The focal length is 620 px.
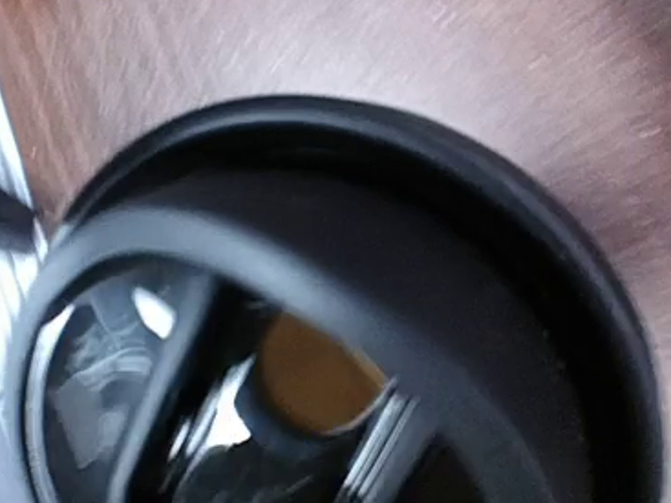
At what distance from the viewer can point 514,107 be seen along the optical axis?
161 mm

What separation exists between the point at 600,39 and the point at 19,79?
0.28 metres

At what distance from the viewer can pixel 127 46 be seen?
0.24 meters

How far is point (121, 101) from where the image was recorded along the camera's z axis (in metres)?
0.24

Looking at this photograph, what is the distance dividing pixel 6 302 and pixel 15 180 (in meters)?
0.07

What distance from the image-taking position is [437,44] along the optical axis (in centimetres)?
17.0

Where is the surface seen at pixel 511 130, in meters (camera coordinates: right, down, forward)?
(0.048, -0.033, 0.162)

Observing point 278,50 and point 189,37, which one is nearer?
point 278,50

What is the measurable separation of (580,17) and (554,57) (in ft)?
0.04

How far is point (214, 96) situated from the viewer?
0.710ft

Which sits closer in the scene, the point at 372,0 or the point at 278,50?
the point at 372,0

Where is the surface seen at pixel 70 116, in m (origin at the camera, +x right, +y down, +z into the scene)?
(-0.122, -0.063, 0.265)

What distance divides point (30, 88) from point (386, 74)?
7.97 inches

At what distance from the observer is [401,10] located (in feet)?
0.57

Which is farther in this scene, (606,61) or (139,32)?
(139,32)

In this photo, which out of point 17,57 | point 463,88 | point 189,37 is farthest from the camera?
point 17,57

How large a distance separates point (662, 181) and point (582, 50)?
0.04 metres

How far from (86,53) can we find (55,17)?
3.6 cm

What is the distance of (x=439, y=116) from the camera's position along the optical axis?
6.80 inches

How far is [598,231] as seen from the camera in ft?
0.50

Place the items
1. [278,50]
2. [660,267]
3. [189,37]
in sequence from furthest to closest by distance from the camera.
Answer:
[189,37], [278,50], [660,267]

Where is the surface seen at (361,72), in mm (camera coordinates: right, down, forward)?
(8, -55, 184)

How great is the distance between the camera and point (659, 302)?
14.6cm
